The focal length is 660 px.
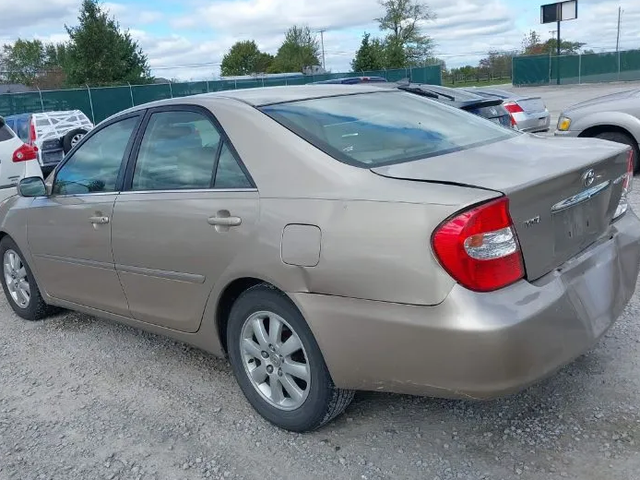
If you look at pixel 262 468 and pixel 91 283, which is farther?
pixel 91 283

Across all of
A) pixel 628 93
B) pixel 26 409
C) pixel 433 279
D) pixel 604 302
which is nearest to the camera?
pixel 433 279

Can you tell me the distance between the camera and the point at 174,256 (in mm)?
3439

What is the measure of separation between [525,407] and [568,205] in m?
1.07

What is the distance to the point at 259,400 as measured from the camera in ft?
10.7

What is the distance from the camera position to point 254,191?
3072mm

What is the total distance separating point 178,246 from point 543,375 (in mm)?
1865

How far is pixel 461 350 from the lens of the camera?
2.47 m

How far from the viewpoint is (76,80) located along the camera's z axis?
121ft

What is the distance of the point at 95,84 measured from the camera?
120 feet

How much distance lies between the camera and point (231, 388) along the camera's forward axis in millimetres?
3742

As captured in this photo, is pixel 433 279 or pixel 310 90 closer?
pixel 433 279

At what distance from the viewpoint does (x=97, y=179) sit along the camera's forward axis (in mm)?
4116

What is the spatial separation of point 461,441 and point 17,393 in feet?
8.43

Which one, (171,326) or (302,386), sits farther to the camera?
(171,326)

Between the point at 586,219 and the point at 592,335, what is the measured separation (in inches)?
20.2

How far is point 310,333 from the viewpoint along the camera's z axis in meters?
2.90

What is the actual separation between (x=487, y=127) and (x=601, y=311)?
4.11 feet

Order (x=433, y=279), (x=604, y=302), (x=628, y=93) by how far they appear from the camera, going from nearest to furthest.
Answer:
1. (x=433, y=279)
2. (x=604, y=302)
3. (x=628, y=93)

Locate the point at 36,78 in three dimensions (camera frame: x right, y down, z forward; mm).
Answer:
(-29345, -16755, 68542)

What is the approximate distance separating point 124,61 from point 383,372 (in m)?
38.2

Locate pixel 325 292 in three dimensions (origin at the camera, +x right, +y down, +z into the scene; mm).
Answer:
(25, 216, 2743)

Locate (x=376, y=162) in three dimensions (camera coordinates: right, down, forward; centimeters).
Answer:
(25, -35, 293)
